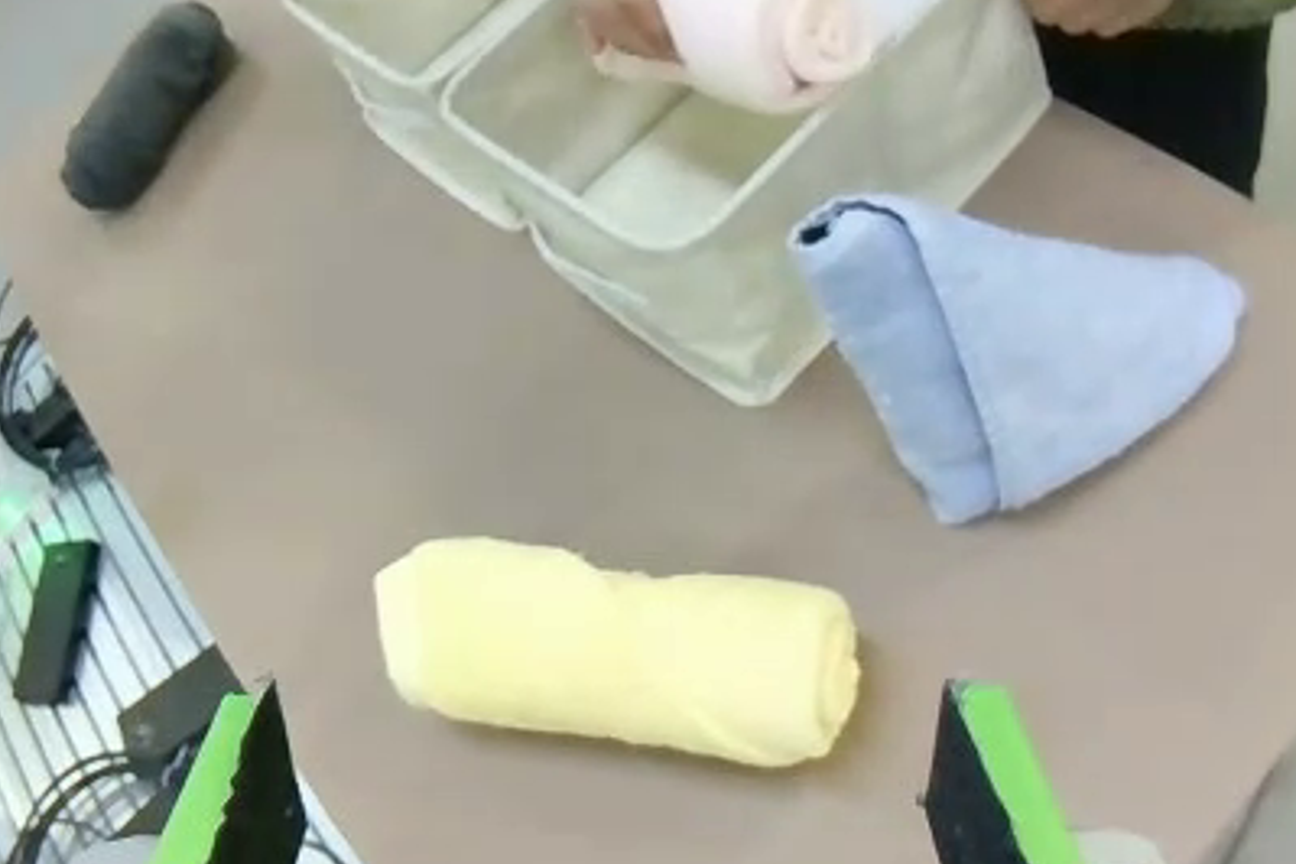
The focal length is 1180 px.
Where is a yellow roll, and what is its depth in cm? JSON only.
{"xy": [615, 651], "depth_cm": 51.8}
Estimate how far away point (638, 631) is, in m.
0.516
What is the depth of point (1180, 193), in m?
0.598
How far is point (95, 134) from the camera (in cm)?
92.2
